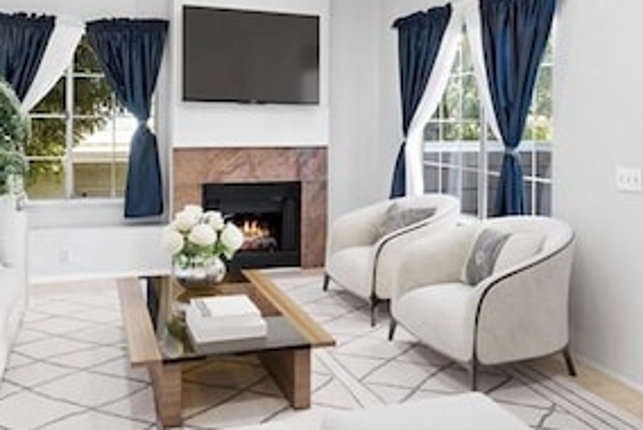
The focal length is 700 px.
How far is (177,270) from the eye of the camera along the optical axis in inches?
152

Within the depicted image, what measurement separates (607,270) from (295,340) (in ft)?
5.72

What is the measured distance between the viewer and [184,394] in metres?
3.46

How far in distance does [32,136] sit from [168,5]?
1.63 m

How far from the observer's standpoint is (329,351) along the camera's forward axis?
414 cm

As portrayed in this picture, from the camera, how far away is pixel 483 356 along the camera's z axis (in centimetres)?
344

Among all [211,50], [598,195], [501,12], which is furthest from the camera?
[211,50]

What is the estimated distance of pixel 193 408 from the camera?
3314mm

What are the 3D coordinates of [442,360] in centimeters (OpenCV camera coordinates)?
(67, 79, 399)

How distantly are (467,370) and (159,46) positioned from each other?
12.4 ft

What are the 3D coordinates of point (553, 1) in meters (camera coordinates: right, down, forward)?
(1.37, -1.26, 3.99)

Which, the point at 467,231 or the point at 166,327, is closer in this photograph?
the point at 166,327

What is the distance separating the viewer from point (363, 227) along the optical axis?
5.29 metres

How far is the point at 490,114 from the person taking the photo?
4873 millimetres

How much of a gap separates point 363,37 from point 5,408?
14.9ft

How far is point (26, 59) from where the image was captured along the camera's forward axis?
18.4ft

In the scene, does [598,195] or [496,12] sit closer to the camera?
[598,195]

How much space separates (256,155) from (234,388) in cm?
283

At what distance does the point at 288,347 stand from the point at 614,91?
2.14 m

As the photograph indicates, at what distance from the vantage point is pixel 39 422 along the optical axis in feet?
10.4

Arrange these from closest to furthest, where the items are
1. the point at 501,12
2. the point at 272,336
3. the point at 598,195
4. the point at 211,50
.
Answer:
the point at 272,336
the point at 598,195
the point at 501,12
the point at 211,50

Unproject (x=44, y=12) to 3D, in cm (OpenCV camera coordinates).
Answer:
(-234, -172, 570)

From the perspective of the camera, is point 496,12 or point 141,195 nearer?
point 496,12
